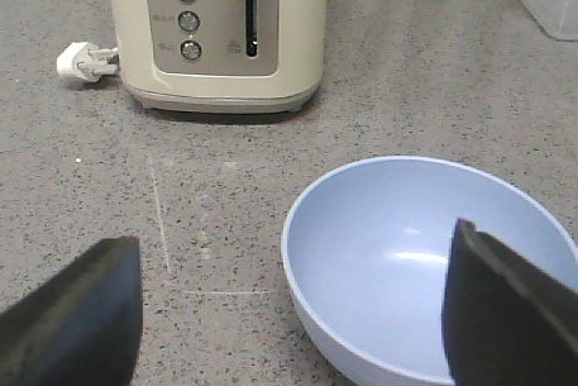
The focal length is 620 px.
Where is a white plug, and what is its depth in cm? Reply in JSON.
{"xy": [84, 62], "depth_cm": 47.4}
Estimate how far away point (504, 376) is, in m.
0.09
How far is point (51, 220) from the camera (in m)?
0.37
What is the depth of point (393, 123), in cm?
45.9
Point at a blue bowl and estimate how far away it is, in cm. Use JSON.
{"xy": [368, 230], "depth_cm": 33.8}
